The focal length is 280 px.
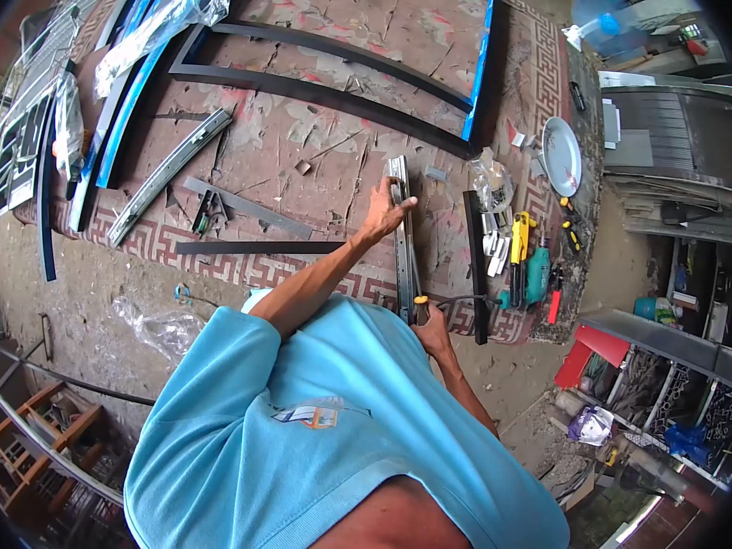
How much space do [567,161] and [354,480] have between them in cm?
95.6

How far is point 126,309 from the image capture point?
3.610ft

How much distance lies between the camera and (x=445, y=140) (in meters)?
0.558

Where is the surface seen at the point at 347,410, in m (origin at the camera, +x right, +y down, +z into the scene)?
(-0.015, 0.114, 0.216)

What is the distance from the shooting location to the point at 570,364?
1705mm

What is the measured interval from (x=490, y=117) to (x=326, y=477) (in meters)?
0.770

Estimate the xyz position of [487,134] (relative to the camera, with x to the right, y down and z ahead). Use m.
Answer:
(0.311, -0.350, 0.597)

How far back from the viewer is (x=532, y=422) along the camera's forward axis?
181.6 centimetres

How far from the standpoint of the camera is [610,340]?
162.8cm

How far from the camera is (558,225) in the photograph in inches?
26.96

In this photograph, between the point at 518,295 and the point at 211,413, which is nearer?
the point at 211,413

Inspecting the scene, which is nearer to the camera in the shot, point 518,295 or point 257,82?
point 257,82

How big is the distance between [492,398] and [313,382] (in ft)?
6.073

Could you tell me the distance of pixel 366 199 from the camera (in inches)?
22.29

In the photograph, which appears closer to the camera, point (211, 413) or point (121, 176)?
point (211, 413)

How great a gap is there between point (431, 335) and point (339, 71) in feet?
1.957

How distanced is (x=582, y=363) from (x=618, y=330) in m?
0.466

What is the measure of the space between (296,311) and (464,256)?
433 millimetres

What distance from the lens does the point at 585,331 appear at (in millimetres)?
1693

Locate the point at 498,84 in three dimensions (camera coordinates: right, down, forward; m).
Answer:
(0.369, -0.517, 0.577)

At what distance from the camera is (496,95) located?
58.1 cm
